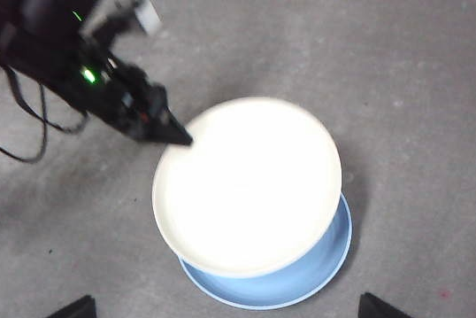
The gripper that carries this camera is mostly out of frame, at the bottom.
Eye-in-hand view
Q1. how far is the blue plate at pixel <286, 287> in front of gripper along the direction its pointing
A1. Roughly 266 millimeters

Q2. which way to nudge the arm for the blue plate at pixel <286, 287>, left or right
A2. Right

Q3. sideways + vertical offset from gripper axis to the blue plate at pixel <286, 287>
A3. Right by 63 millimeters; down by 159 millimeters

